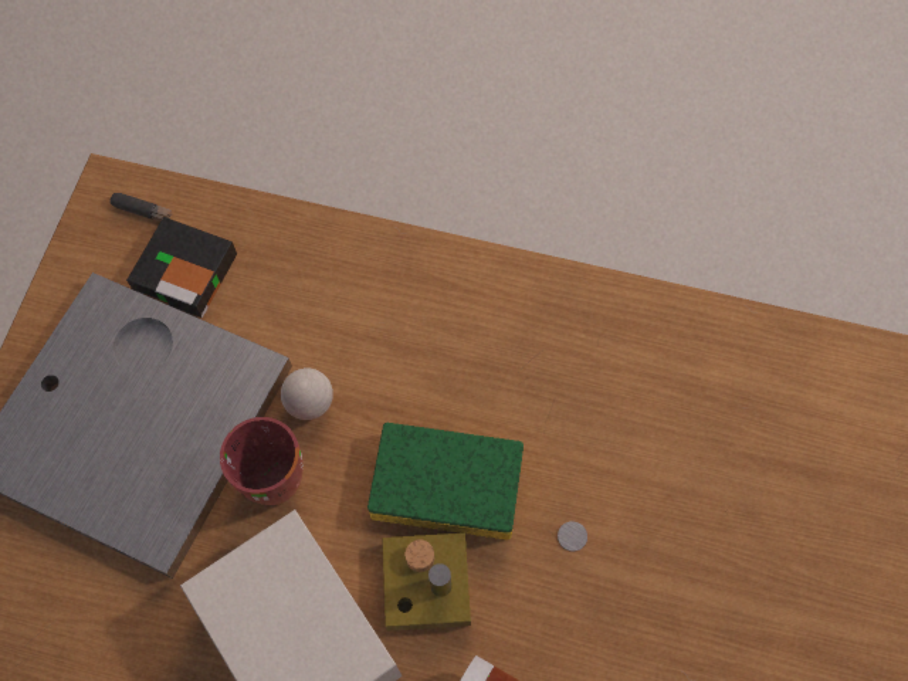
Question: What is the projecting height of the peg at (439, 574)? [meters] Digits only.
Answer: 0.04

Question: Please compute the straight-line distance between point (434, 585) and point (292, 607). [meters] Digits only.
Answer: 0.10

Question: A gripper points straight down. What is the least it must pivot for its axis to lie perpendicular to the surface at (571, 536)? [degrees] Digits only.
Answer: 0

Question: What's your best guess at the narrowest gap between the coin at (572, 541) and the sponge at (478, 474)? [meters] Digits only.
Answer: 0.04

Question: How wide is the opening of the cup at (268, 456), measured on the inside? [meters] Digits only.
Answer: 0.05

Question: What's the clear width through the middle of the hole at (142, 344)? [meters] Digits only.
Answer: 0.05

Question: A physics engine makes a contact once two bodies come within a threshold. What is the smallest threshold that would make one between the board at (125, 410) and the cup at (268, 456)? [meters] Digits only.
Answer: 0.01

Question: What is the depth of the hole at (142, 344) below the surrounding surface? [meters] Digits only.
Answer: 0.01

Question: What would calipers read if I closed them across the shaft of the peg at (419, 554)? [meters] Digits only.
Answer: 0.02

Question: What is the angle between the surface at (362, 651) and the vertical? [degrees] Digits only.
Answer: 90

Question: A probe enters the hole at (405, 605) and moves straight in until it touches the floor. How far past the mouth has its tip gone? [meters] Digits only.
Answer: 0.02

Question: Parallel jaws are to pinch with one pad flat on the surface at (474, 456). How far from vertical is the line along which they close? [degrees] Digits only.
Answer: 0

